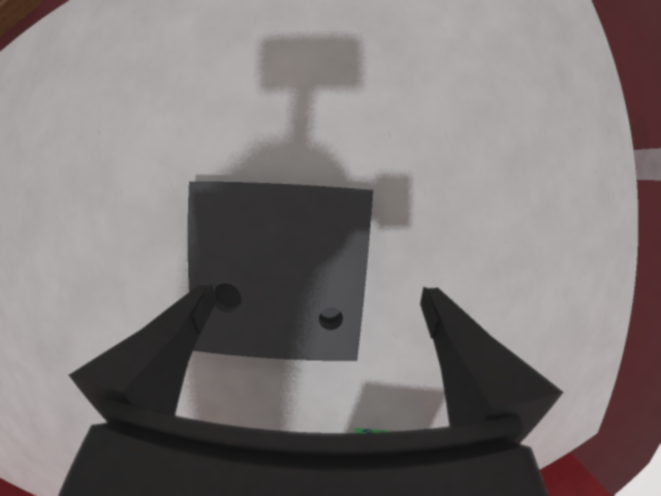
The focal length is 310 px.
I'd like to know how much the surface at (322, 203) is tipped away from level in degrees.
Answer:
0
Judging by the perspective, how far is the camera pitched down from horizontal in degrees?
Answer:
80
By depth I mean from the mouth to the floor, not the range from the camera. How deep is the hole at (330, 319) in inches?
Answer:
0.6
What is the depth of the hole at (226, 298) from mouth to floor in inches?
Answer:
0.5
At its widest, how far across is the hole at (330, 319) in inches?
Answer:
0.7
